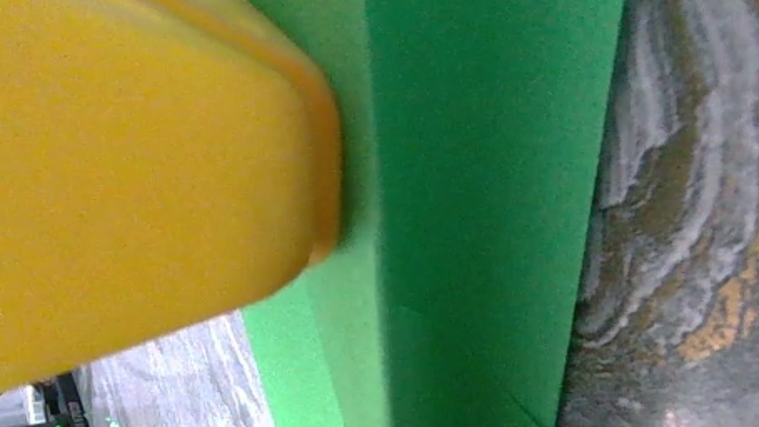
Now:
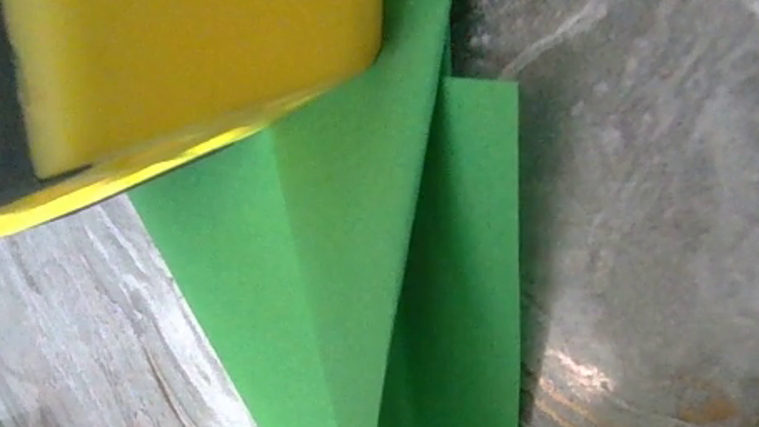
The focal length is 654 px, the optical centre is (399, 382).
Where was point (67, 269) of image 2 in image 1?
[188, 351]
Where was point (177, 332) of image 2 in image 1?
out of view
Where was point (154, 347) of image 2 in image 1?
out of view
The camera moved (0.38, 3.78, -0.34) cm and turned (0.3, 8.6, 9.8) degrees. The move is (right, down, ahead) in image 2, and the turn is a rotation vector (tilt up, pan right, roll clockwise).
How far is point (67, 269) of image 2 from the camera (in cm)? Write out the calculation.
Same point in image 1: (188, 351)
Lens distortion: small
Without the rotation = (188, 351) rotated by (-0.3, -8.6, -9.8) degrees = (72, 400)
Parallax in y = 400 - 269 = 131 px
Pixels from centre = 400 - 382 = 18 px
Depth = (focal length × move down - pixels from centre × move ahead) / parallax = (654 × 3.78 - 18 × (-0.34)) / 131 = (2472.12 - (-6.12)) / 131 = 2478.24 / 131 = 18.9 cm
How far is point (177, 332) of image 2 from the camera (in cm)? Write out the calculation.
Same point in image 1: out of view, so can't triangulate
Depth ≈ 14.8 cm
